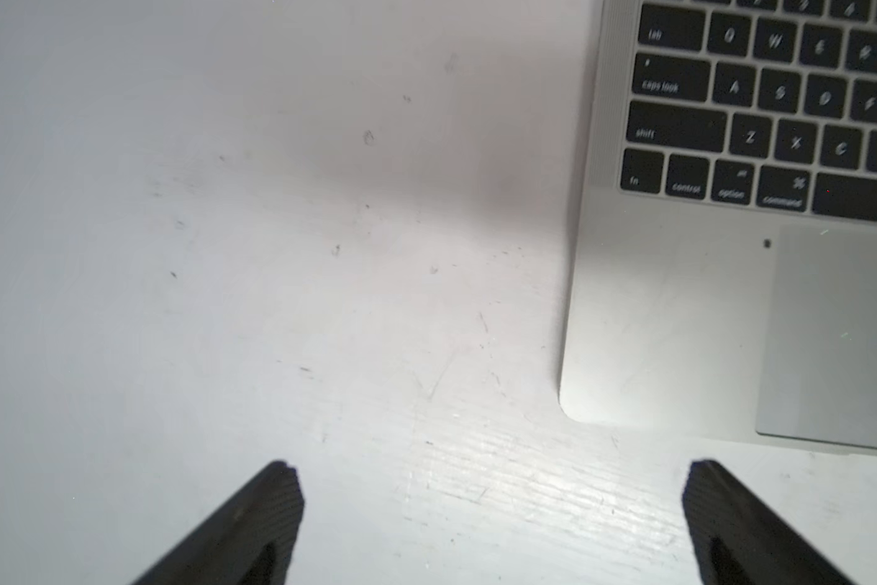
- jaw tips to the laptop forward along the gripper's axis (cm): 9.3
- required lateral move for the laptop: right
